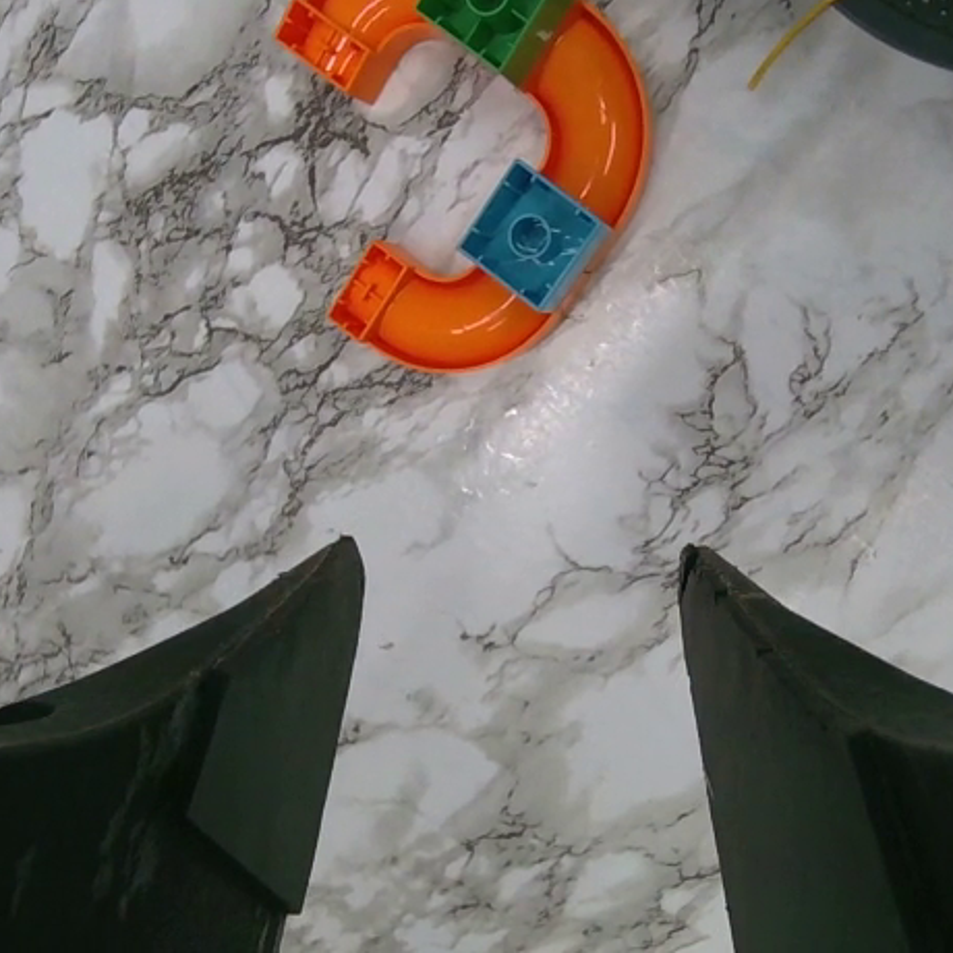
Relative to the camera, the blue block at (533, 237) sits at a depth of 0.25 m.
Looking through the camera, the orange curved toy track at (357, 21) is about 0.26 m away.
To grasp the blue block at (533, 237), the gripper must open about 0.03 m.
